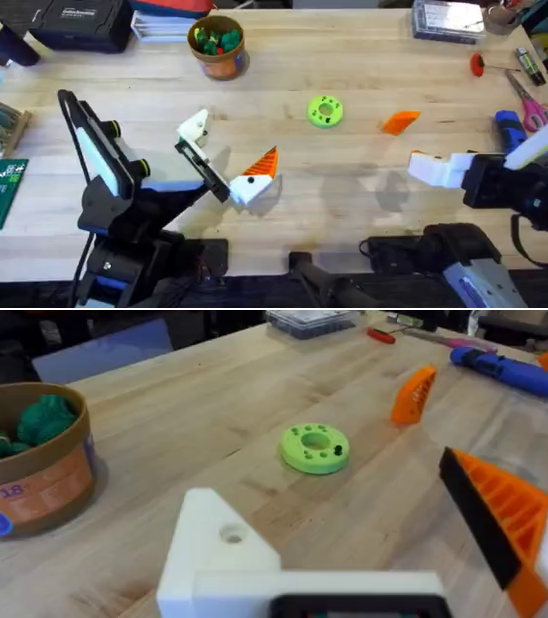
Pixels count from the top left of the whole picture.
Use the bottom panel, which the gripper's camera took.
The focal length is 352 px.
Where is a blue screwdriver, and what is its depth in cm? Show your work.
Location: (508, 369)
Edge pixels: (504, 383), (513, 359)
Span in pixels = sqrt((513 - 504)^2 + (383 - 359)^2) = 26 px
Actual span ≈ 4.8 cm
Depth = focal length * actual span / span in pixels = 352 * 4.8 / 26 = 65.0 cm
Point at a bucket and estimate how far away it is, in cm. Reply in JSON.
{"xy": [38, 487], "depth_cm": 30.8}
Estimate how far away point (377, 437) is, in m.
0.507
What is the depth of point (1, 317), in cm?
193.8
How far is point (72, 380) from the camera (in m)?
1.391
